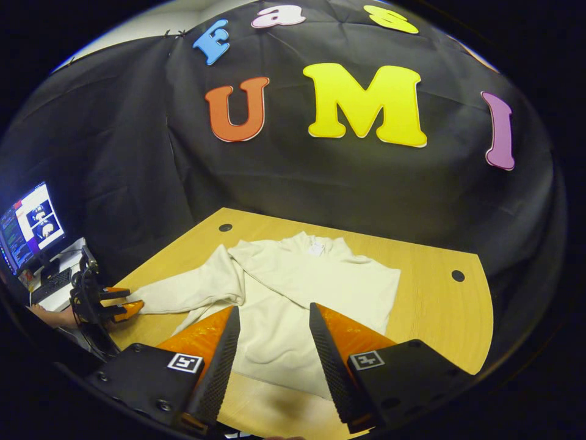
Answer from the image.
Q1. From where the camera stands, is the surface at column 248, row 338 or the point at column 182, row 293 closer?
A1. the surface at column 248, row 338

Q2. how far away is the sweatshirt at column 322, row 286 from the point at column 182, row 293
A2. about 0.359 metres

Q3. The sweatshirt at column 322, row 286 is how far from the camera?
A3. about 0.433 metres

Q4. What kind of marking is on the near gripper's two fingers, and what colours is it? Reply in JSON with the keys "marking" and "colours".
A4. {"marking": "square tag pattern", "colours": ["black", "white"]}

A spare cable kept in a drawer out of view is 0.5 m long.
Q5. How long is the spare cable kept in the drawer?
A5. The spare cable is 0.5 m long.

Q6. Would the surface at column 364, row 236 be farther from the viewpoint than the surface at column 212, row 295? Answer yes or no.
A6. yes

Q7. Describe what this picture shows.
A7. A gripper with orange and black fingers faces a cream long-sleeved garment lying on a wooden table, with colourful letters on a black curtain behind it and another gripper at the left.

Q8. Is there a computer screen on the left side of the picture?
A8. Yes, a lit screen is visible on the left.

